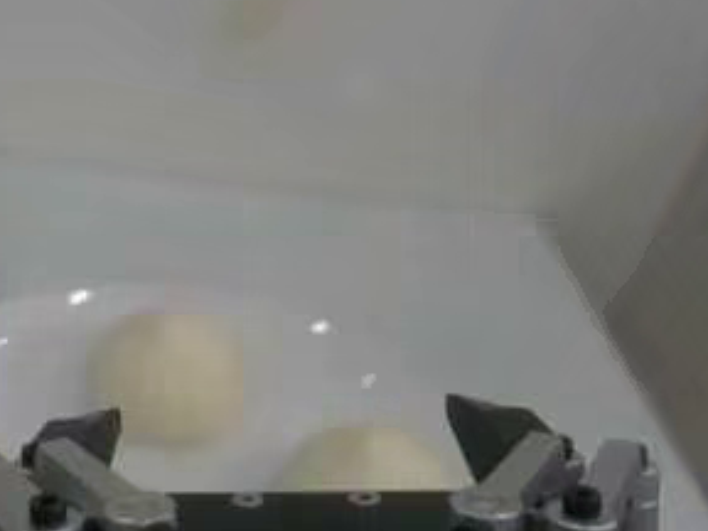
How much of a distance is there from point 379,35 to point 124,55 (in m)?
0.193

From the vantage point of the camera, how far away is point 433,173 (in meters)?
0.654

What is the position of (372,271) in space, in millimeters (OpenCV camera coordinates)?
(12, 4, 627)

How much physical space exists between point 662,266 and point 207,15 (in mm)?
424

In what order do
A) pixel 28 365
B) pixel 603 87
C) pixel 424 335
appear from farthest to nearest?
1. pixel 603 87
2. pixel 424 335
3. pixel 28 365

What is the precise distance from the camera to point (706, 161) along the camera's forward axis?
666mm

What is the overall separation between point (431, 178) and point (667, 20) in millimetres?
202

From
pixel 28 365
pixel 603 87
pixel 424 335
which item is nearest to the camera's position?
pixel 28 365

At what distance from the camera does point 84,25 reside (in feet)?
1.903

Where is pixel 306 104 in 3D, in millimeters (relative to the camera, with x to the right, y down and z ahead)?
(-38, -124, 619)

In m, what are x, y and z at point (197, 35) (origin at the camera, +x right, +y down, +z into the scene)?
(-0.117, -0.171, 0.589)

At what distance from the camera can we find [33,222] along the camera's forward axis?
599 mm

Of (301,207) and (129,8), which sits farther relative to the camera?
(301,207)

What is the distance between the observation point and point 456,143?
64.4 centimetres

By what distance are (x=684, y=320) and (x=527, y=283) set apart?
0.160m

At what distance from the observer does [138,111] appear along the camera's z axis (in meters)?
0.612

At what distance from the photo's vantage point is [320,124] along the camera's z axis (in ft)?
2.060

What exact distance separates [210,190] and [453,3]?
0.813 ft

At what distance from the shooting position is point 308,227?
0.668m

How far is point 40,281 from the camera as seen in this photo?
0.531m

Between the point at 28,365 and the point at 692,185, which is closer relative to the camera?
the point at 28,365

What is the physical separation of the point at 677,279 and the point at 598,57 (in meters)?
0.209
